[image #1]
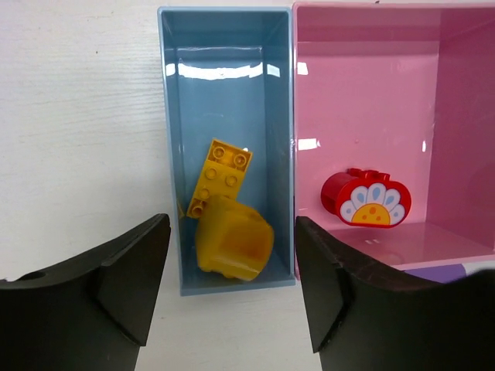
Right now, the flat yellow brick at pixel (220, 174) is 80 mm from the gripper tips.
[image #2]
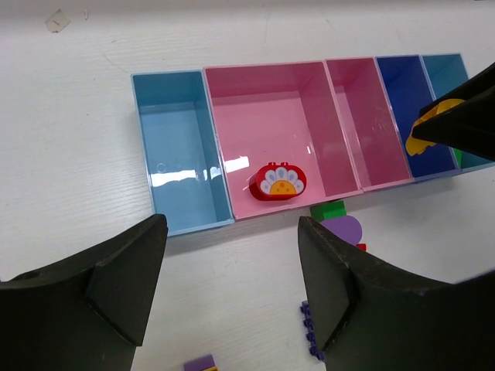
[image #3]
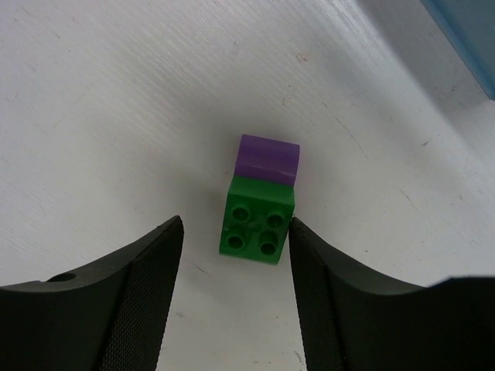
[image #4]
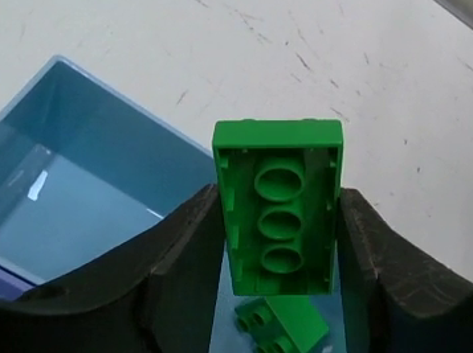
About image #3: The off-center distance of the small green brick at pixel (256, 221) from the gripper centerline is 10 mm right.
